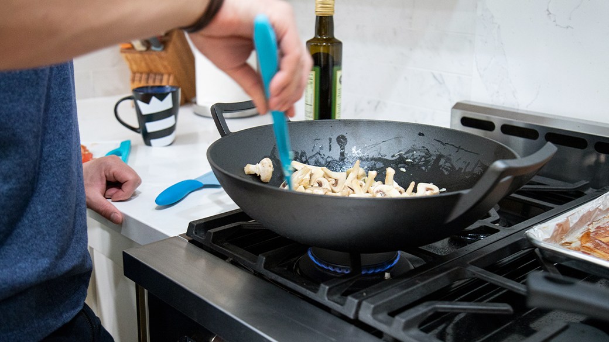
distance camera the blue silicone spatula seen at [267, 75]
In feet, please.
3.2

Identify the one closer to the camera: the black and white striped mug or the spot at pixel [576, 239].
spot at pixel [576, 239]

Less than 10 ft between the lens and the wooden knife block?
yes

Which object, the spot at pixel [56, 101] or the spot at pixel [538, 12], has more distance to the camera?
spot at pixel [538, 12]

Under 10 ft from the camera, the spot at pixel [606, 63]?
yes

Between the black and white striped mug seen at [154, 113] and the blue silicone spatula seen at [267, 75], how far is it (feet)?
2.5

what's the real distance the wooden knife block seen at [164, 65] to the spot at pixel [606, 63]
In feet, please.
3.4

